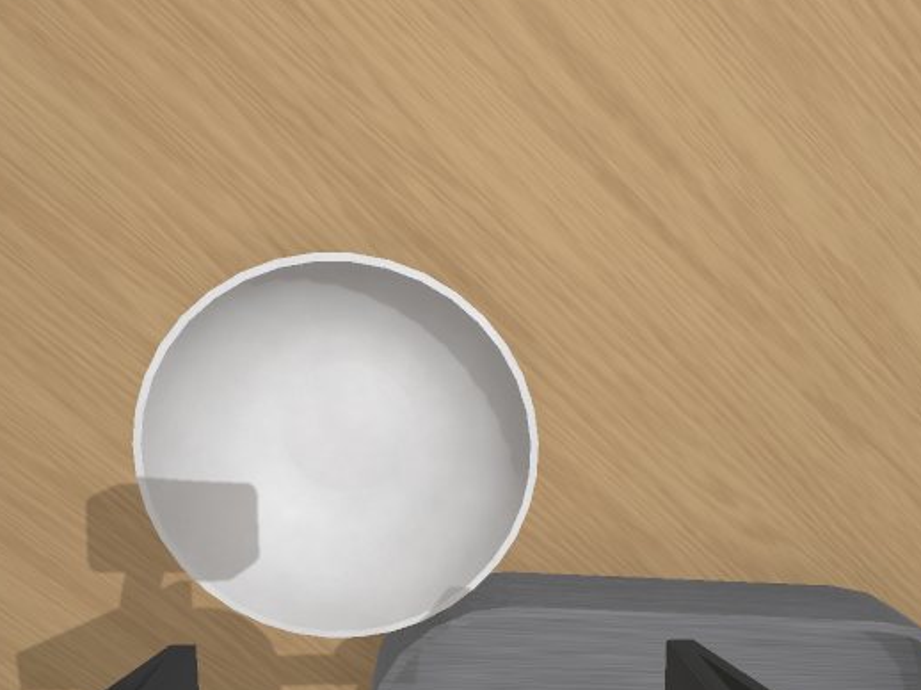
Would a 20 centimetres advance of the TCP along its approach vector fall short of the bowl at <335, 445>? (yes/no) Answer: No.
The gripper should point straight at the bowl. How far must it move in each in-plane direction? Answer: 4.3 centimetres to the left, 2.2 centimetres up.
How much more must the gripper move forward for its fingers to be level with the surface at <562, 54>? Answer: Around 13.3 centimetres.
